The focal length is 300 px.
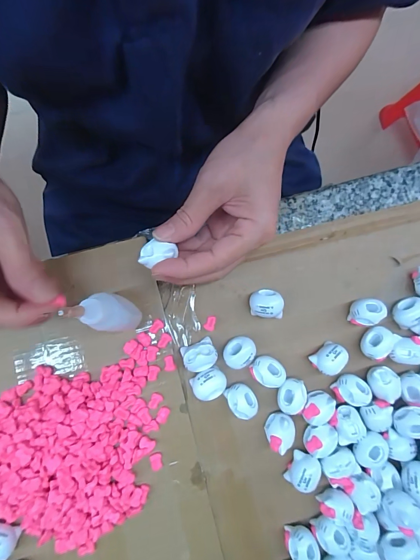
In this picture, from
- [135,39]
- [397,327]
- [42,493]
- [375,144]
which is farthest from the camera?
[375,144]

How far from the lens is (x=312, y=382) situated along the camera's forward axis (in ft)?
0.807

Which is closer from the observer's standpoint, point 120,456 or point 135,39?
point 135,39

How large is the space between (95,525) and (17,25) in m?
0.326

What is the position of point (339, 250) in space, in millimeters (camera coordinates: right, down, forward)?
(110, -25, 256)

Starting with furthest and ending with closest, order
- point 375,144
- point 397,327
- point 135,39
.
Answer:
point 375,144 → point 397,327 → point 135,39

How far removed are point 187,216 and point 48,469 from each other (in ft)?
0.668

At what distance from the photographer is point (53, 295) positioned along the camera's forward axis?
19.6cm

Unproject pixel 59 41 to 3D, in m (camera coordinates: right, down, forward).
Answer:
(-0.089, -0.140, 0.178)

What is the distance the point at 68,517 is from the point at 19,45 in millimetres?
310

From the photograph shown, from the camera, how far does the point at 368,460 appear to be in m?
0.222

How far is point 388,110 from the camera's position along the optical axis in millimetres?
1030

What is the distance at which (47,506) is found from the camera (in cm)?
20.9

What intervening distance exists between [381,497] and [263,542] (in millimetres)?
95

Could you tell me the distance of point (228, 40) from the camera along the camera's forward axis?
196 mm

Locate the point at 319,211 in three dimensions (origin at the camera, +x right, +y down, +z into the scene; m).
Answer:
(0.097, -0.060, 0.268)

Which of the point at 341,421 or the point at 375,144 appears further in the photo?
the point at 375,144

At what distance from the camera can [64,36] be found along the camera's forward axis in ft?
0.575

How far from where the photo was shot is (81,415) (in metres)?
0.219

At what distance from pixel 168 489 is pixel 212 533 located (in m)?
0.047

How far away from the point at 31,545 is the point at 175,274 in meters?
0.230

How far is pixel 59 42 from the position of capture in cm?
17.9

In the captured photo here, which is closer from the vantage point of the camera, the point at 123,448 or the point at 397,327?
the point at 123,448
